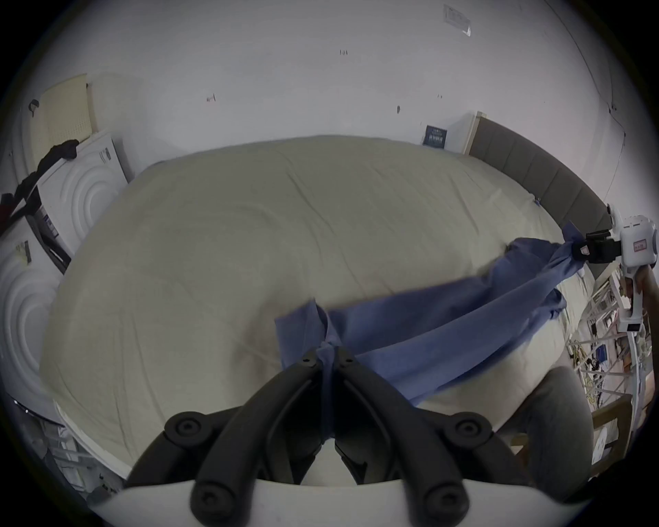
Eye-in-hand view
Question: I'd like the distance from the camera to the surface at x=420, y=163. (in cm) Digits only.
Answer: 63.5

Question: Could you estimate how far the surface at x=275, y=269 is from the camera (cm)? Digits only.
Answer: 27.7

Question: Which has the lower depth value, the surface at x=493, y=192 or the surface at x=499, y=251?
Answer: surface at x=499, y=251

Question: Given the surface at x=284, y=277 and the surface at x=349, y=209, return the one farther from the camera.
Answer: surface at x=349, y=209

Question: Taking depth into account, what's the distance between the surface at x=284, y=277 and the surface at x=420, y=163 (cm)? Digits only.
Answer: 68.5

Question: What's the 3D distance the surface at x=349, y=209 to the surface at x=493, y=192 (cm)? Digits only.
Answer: 65.3

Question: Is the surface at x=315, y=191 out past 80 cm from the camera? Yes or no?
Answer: No

